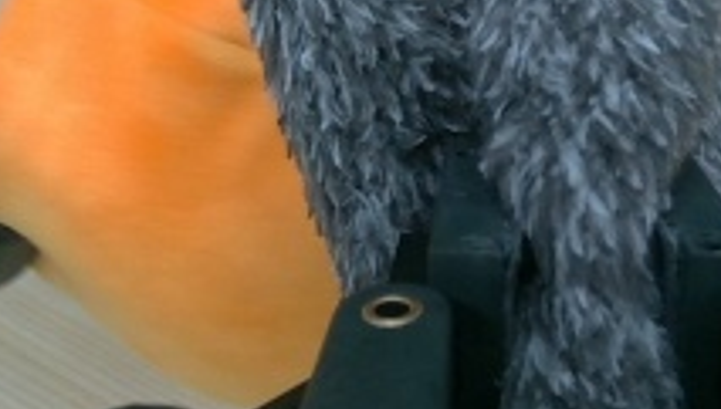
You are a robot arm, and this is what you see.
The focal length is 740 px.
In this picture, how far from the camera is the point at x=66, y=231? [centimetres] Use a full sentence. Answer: The distance between the lens and the point at x=66, y=231 is 13 cm.
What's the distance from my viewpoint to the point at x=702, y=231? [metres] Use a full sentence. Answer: Measured from the camera, the point at x=702, y=231 is 0.07 m away.
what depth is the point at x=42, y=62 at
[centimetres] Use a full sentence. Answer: The camera sees the point at x=42, y=62 at a depth of 12 cm.
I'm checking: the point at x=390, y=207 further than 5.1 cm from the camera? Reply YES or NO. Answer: YES.
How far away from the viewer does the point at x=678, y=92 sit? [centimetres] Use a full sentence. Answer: Looking through the camera, the point at x=678, y=92 is about 7 cm away.
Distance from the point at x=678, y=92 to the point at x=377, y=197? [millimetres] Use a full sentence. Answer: The real-world distance between the point at x=377, y=197 and the point at x=678, y=92 is approximately 37 mm.
